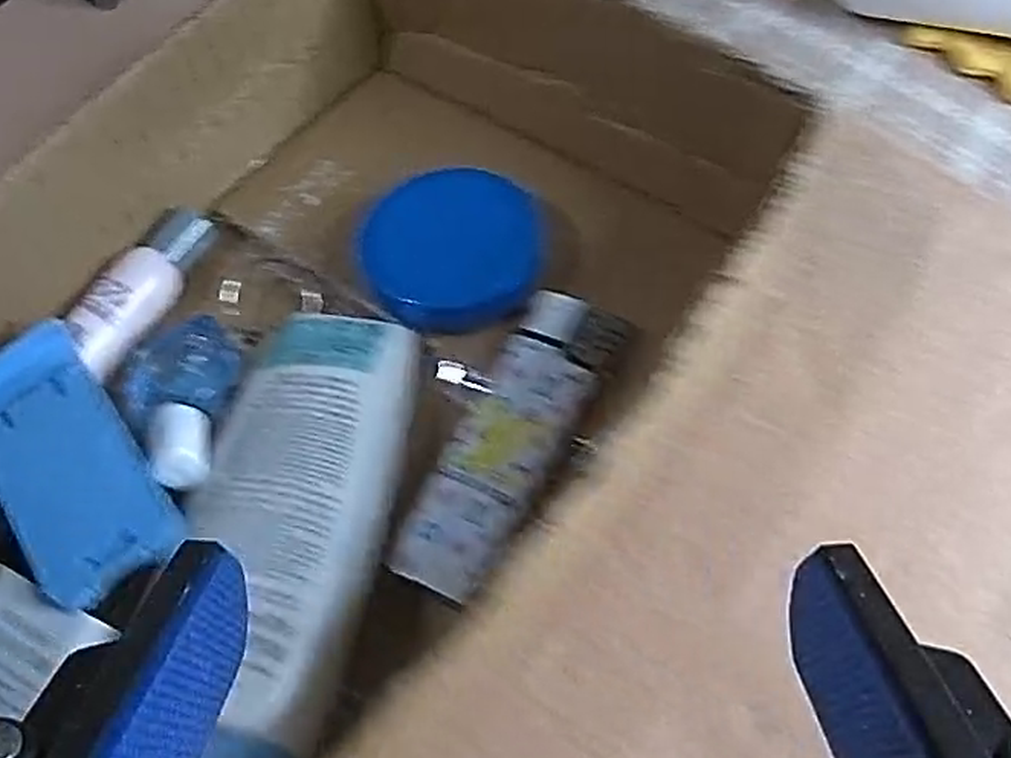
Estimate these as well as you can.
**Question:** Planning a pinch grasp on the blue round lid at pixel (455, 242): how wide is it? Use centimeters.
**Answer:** I'd say 5.3 centimeters.

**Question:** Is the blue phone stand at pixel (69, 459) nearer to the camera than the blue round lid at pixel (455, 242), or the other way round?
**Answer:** It looks like the blue phone stand is nearer.

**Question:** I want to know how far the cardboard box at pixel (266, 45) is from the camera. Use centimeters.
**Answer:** 27.2 centimeters or so.

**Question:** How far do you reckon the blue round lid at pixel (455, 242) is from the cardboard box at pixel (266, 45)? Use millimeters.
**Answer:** Roughly 91 millimeters.

